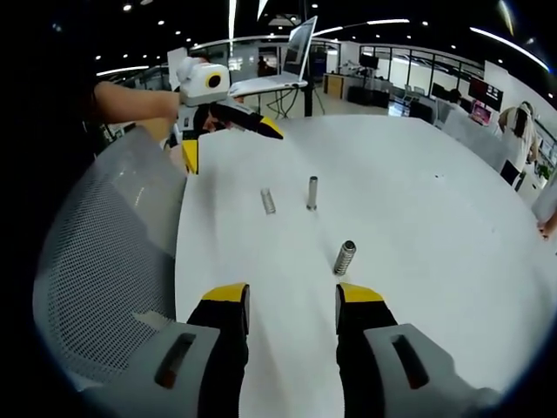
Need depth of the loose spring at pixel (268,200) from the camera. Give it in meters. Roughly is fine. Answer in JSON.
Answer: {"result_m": 0.31}
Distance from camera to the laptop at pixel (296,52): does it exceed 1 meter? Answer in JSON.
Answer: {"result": false}
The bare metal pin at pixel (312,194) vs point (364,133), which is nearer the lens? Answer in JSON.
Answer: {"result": "bare metal pin at pixel (312,194)"}
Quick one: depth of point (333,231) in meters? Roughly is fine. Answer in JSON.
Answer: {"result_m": 0.26}
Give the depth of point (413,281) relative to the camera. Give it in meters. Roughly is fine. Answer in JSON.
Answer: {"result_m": 0.19}
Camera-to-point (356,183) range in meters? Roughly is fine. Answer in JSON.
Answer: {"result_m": 0.34}
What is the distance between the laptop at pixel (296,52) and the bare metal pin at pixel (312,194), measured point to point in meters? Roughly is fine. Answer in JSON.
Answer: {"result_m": 0.59}
